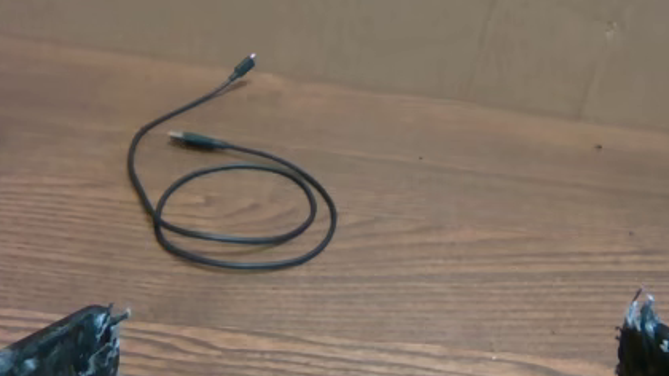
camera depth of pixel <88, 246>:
34.6 cm
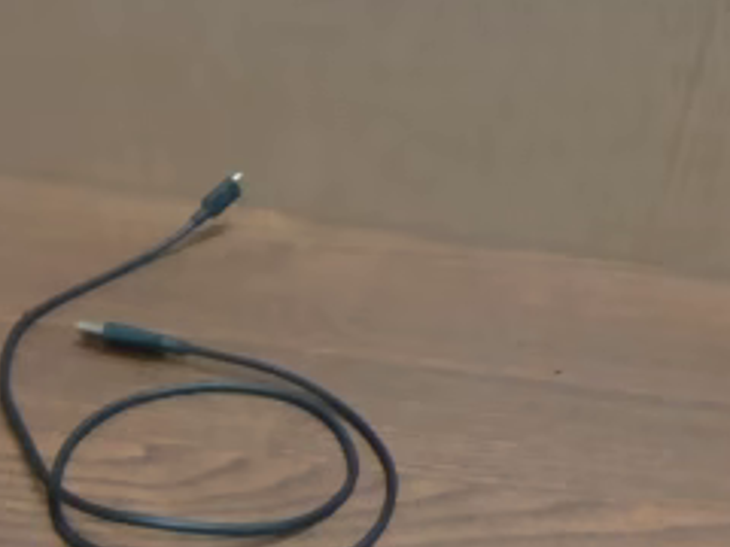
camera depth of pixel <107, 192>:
62.0 cm
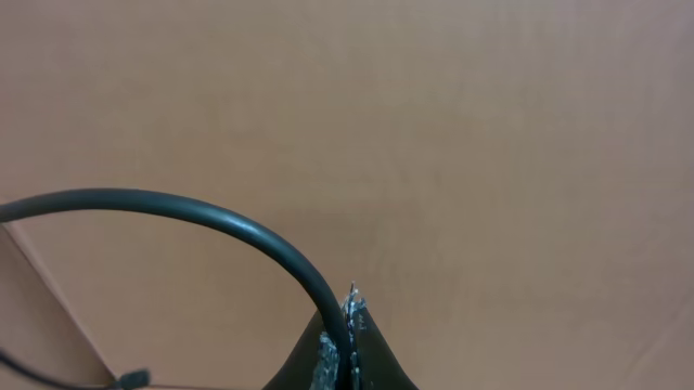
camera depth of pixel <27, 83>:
27.8 cm
